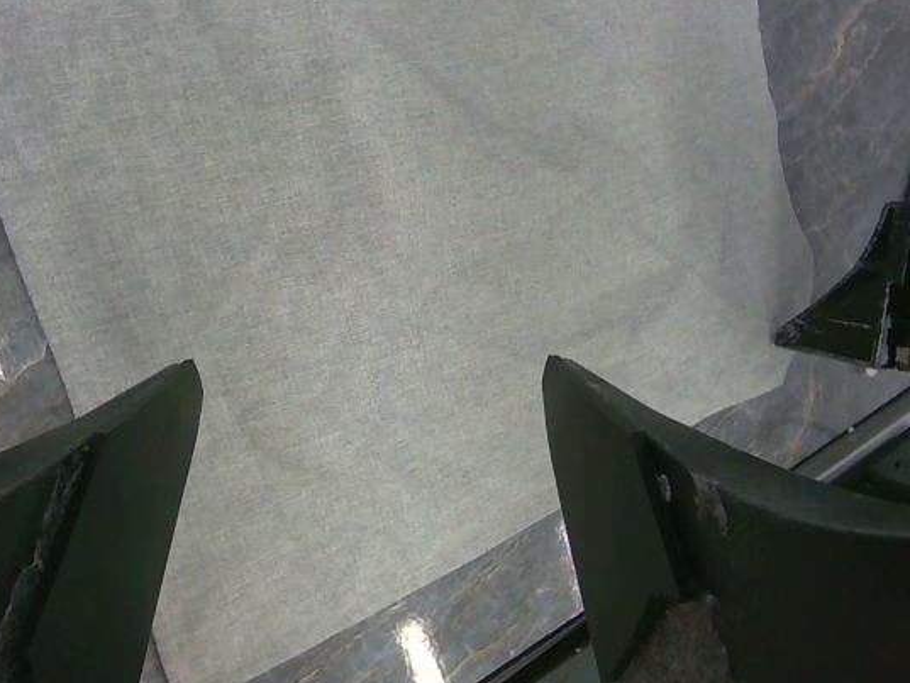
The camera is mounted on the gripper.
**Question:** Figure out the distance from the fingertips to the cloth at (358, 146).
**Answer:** 0.220 metres.

